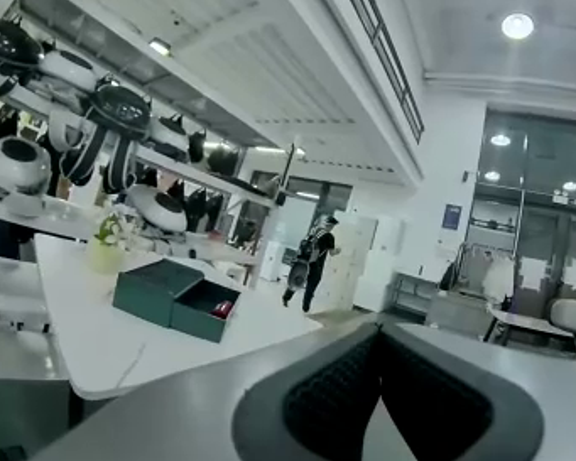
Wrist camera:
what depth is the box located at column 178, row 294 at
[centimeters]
60.5 cm.

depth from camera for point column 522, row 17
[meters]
Depth: 1.831 m.

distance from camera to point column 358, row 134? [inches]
That's 124.6 in.

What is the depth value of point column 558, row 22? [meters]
Looks like 1.526 m.

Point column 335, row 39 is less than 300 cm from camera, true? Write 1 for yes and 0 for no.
1

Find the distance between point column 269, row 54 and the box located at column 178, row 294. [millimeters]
Looks like 2556 mm.

